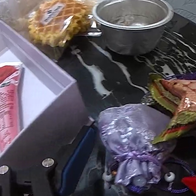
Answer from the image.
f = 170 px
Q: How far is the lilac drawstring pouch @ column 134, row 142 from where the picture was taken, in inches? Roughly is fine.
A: About 4 inches from the camera.
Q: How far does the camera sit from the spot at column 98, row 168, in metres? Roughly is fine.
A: It's roughly 0.13 metres from the lens.
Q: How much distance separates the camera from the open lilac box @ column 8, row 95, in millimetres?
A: Around 178 millimetres.
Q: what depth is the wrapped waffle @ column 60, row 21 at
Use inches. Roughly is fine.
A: Approximately 8 inches.
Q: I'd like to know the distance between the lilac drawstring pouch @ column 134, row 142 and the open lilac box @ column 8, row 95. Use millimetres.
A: They're about 153 millimetres apart.
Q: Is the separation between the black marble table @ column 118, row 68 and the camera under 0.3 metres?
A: yes
